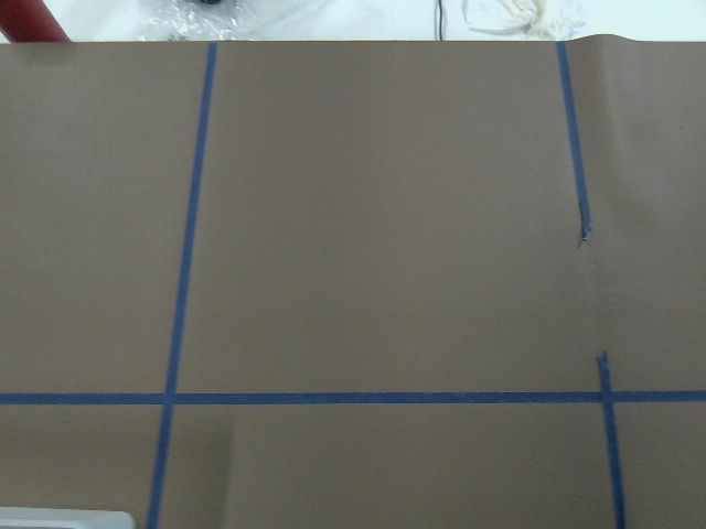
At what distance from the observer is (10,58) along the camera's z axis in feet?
1.926

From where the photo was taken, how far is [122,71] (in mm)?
581

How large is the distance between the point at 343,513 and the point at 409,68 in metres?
0.464

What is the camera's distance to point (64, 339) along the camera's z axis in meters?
0.488

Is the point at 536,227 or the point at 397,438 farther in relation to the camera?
the point at 536,227

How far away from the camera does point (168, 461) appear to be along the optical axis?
0.455 meters

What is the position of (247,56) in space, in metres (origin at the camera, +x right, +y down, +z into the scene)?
(-0.121, -0.241, 0.586)

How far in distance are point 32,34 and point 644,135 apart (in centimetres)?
70.3

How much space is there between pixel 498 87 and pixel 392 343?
0.312 meters

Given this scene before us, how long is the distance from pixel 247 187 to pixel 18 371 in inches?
10.97

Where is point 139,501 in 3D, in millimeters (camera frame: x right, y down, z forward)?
(-186, 204, 445)

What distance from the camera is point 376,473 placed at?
0.452 metres

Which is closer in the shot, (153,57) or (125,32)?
(153,57)

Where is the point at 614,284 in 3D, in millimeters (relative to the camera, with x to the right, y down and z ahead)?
(256, 17, 502)

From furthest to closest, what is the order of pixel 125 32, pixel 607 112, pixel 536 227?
1. pixel 125 32
2. pixel 607 112
3. pixel 536 227

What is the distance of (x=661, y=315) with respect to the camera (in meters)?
0.492

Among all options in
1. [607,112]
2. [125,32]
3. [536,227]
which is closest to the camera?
[536,227]

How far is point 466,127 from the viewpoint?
557mm

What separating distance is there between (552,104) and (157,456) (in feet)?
1.763

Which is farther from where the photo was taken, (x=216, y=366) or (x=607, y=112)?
(x=607, y=112)

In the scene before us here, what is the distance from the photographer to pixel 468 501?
44.4cm

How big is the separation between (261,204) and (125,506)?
11.98 inches

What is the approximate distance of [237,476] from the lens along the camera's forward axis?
17.76 inches
